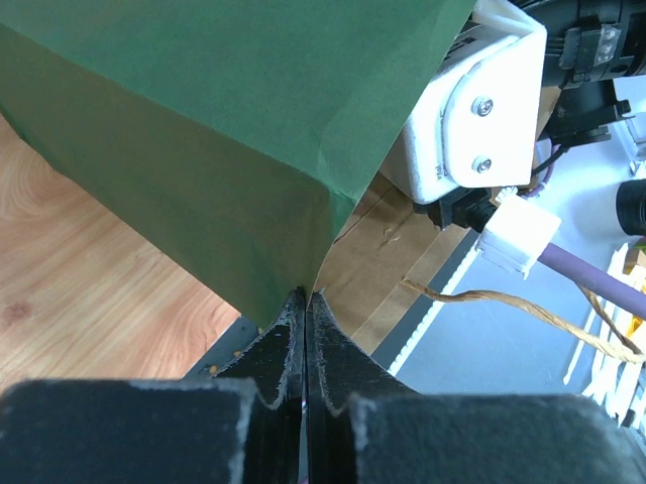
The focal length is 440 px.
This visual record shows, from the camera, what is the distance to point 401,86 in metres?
0.097

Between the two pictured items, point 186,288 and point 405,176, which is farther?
point 186,288

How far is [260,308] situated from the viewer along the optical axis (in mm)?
171

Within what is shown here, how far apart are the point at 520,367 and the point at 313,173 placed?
0.546 meters

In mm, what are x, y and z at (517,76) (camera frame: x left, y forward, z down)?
(-54, 122, -46)

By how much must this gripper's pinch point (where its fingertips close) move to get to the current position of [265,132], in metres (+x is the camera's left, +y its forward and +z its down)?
(0.008, -0.046, -0.045)

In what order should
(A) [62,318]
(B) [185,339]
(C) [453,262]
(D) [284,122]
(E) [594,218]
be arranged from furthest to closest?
(E) [594,218], (C) [453,262], (B) [185,339], (A) [62,318], (D) [284,122]

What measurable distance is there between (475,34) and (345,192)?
7.6 cm

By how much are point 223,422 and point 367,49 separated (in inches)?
3.54

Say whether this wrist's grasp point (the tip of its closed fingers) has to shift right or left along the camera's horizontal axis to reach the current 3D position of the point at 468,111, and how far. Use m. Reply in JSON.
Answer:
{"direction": "right", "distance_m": 0.046}

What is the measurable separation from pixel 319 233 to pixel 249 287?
0.064 m

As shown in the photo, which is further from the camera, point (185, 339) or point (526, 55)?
point (185, 339)

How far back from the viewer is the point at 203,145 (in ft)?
0.382

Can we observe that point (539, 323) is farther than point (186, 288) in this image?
Yes

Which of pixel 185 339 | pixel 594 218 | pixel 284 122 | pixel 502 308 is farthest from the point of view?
pixel 594 218

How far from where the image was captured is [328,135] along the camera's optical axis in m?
0.098

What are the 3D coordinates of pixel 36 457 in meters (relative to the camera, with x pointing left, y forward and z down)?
(0.020, 0.030, 0.015)

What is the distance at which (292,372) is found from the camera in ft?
0.265

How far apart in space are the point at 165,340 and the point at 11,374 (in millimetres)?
98

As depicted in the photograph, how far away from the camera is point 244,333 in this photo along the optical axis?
367 millimetres

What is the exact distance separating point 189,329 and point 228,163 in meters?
0.250

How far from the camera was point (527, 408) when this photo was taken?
0.111ft

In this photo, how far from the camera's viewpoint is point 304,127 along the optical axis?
0.330 feet

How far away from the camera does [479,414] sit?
1.31 inches

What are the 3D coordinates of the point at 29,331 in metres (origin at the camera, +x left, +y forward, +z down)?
(0.194, 0.279, 0.059)

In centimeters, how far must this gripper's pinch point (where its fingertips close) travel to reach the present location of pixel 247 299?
3.6

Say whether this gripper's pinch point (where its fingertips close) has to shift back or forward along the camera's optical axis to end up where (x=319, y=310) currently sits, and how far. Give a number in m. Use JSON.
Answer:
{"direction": "back", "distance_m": 0.030}
